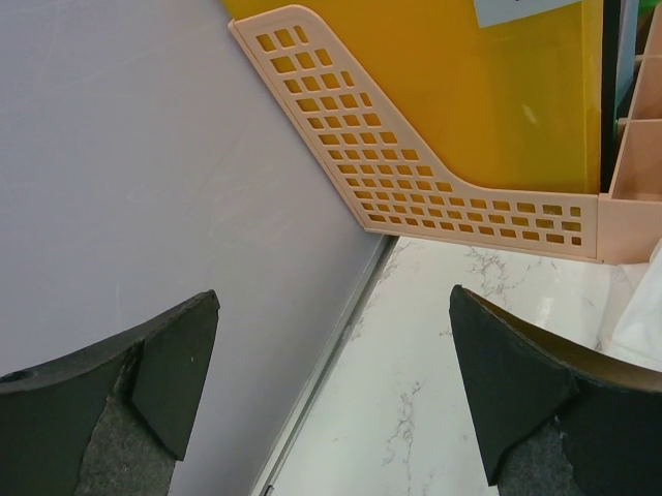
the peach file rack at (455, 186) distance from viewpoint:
36.0 cm
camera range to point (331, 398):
40.2 cm
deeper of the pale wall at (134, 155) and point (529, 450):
The pale wall at (134, 155)
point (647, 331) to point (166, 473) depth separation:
19.8 cm
